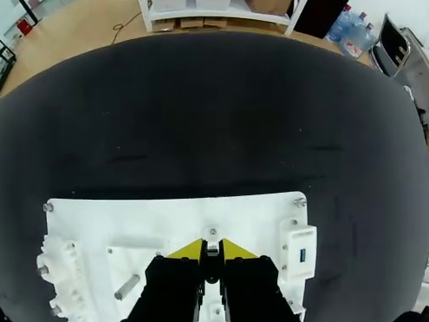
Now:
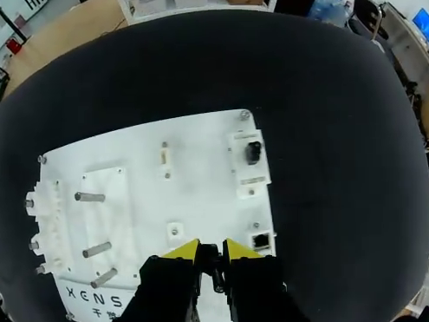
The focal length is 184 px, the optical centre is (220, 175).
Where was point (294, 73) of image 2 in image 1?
[348, 140]
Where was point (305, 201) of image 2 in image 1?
[334, 278]
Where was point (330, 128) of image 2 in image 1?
[369, 205]
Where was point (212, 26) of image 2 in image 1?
[266, 58]
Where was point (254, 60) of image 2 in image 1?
[313, 120]
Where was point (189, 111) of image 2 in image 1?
[242, 187]
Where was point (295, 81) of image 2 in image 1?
[348, 151]
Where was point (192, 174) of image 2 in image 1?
hidden
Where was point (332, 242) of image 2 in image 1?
[346, 305]
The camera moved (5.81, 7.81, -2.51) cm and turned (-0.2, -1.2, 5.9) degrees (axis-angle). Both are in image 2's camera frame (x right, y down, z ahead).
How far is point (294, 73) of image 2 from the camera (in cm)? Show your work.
Match in image 1: (348, 140)
Lens distortion: too large to triangulate
Estimated depth ≈ 20.6 cm
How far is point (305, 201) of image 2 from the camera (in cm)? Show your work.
Match in image 1: (334, 278)
Lens distortion: too large to triangulate
Estimated depth ≈ 18.2 cm
